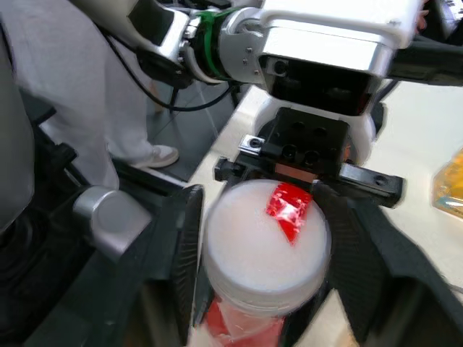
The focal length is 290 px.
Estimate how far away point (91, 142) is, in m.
0.76
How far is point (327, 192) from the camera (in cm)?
9.2
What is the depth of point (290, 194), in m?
0.10
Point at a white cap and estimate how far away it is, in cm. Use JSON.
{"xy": [265, 275], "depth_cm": 8.4}
